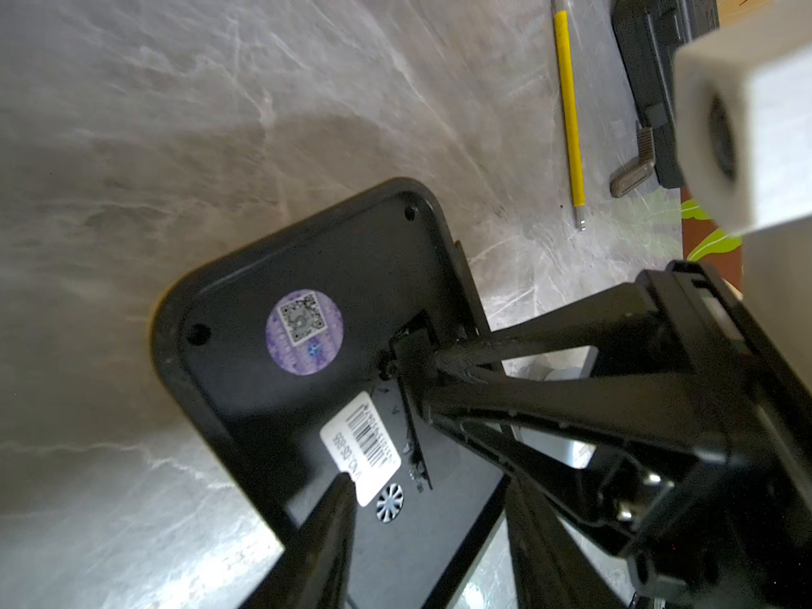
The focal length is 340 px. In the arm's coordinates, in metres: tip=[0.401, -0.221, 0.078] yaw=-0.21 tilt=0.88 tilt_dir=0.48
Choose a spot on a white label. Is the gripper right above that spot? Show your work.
White label: at (356, 438)
Going straight down, the gripper lands at: (375, 464)
Error right in the image ≈ -0.007 m
Error up in the image ≈ 0.010 m
Image right, in the arm's axes = (cos(yaw), sin(yaw)) = (cos(-0.21), sin(-0.21)) = (0.978, -0.208)
Image up, in the arm's axes = (-sin(yaw), cos(yaw)) = (0.208, 0.978)
Move = error right · image right + error up · image up = -0.007 · (0.978, -0.208) + 0.010 · (0.208, 0.978) = (-0.005, 0.011) m
Target = tip + move = (0.401, -0.221) + (-0.005, 0.011) = (0.396, -0.210) m
Distance to move = √((-0.005)² + 0.011²) = 0.012 m
Lined up (within 0.02 m)? 0.012 < 0.02, so yes
